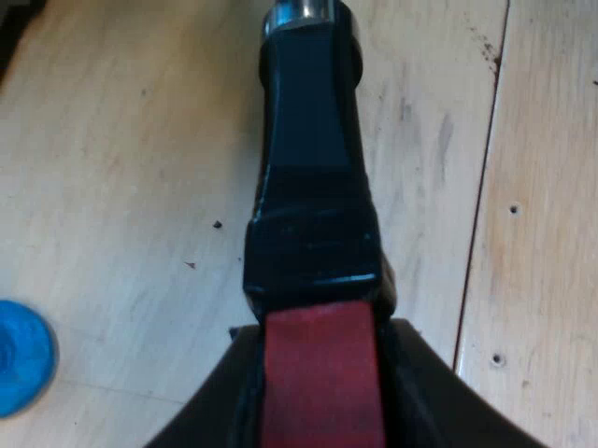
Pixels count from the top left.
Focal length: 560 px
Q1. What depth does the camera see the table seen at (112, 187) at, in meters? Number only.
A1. 0.279

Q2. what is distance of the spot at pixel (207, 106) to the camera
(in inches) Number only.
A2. 11.5

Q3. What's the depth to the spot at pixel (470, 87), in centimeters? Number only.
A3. 29.1

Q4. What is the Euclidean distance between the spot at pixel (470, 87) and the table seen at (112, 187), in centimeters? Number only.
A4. 18.7

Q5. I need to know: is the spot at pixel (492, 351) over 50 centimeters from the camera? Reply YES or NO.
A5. NO

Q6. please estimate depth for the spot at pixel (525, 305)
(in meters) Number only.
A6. 0.252

